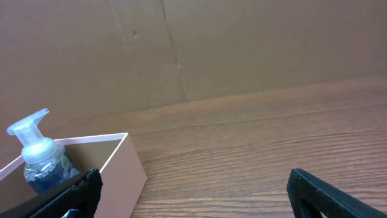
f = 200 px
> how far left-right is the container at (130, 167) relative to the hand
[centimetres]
left: 10.0 cm
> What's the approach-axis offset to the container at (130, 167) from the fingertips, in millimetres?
about 174 mm
